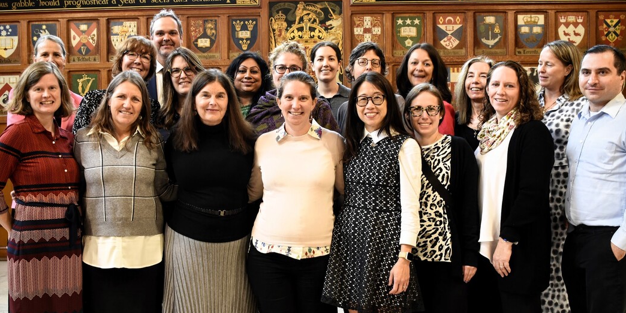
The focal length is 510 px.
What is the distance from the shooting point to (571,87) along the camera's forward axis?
3.05m

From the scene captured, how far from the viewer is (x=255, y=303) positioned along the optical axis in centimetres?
285

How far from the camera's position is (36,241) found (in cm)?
264

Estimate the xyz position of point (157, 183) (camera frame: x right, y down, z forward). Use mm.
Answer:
(-856, 151, 2831)

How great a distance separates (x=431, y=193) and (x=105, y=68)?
5585 mm

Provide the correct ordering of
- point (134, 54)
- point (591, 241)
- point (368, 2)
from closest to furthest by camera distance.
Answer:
point (591, 241), point (134, 54), point (368, 2)

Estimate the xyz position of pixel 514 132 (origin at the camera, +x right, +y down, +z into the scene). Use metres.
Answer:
(1.04, -0.12, 2.63)

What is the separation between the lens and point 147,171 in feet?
9.00

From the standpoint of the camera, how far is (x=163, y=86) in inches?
131

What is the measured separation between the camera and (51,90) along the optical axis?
2819mm

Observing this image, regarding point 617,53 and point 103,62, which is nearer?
point 617,53

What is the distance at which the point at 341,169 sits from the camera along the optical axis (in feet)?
9.00

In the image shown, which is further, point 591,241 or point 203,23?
point 203,23

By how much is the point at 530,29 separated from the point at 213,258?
5728 millimetres

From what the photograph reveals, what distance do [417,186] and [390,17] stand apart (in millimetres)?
4703

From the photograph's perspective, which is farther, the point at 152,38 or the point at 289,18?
the point at 289,18

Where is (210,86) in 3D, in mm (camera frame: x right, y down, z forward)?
(-544, -375, 2734)

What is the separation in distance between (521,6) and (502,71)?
15.3ft

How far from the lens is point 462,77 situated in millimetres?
3540

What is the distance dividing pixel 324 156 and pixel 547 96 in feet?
5.12

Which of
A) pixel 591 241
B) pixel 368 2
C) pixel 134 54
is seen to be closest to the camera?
pixel 591 241

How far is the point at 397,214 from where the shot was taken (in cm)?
257

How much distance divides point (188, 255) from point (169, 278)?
0.61 ft
